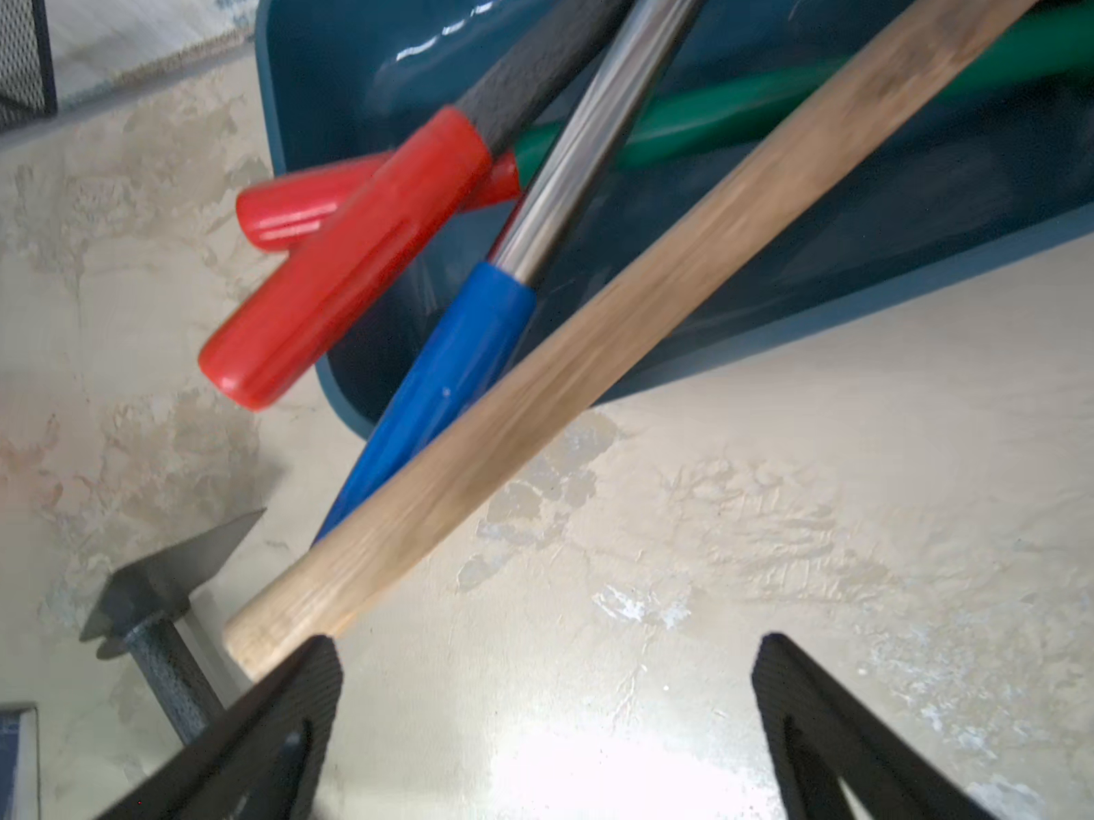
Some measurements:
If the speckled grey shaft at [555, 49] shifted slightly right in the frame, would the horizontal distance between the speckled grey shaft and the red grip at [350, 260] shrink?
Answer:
no
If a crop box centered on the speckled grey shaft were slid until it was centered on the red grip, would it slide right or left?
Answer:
left
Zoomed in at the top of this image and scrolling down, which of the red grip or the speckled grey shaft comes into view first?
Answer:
the speckled grey shaft
